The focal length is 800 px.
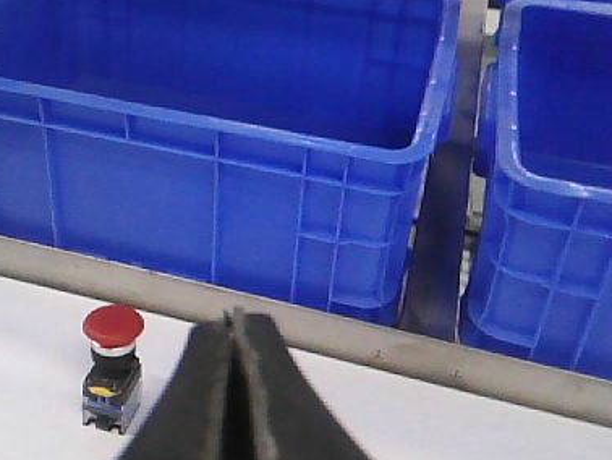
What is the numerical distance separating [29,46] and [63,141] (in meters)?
0.252

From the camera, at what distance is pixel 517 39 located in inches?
27.21

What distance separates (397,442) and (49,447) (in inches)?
9.00

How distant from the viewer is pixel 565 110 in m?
0.815

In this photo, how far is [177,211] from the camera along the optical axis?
23.80 inches

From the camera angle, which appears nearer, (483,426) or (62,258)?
(483,426)

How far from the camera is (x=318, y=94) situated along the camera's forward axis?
85.2 centimetres

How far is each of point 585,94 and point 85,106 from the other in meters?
0.493

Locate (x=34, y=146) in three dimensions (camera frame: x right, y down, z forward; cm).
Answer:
(-20.9, -6.4, 59.7)

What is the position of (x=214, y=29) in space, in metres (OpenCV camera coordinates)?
(-0.097, -0.214, 0.836)

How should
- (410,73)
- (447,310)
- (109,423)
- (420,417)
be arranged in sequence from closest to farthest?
(109,423) < (420,417) < (447,310) < (410,73)

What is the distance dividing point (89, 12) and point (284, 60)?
22.5cm

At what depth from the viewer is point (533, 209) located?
0.533 metres

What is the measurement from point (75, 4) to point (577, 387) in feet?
2.019

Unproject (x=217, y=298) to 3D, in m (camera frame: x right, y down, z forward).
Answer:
(-0.070, 0.054, 0.633)

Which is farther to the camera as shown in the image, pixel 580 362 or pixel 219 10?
pixel 219 10

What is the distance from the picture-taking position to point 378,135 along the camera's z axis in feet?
2.788

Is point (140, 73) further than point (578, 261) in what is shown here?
Yes

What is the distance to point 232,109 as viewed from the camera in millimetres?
866

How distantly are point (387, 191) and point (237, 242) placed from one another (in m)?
0.128

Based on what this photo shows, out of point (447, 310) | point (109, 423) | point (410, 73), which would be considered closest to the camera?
point (109, 423)

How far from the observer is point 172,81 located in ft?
2.883

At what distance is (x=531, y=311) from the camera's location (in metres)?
0.584
